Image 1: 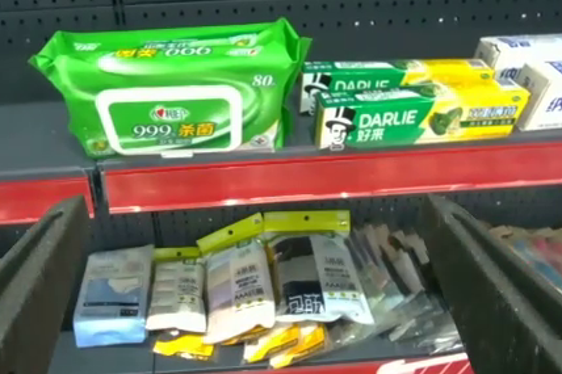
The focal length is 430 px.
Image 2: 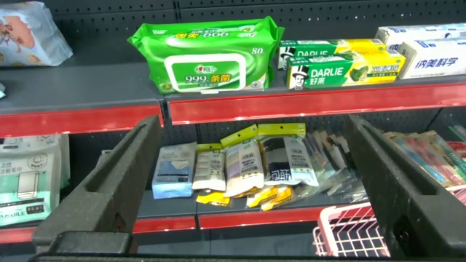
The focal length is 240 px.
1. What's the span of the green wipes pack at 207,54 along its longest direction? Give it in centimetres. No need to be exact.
The maximum extent of the green wipes pack at 207,54 is roughly 18 cm.
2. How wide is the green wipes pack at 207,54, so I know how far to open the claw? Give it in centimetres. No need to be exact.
Measured across, the green wipes pack at 207,54 comes to 10 cm.
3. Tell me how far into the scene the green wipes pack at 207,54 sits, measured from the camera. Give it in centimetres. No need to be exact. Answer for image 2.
The distance between the lens and the green wipes pack at 207,54 is 33 cm.
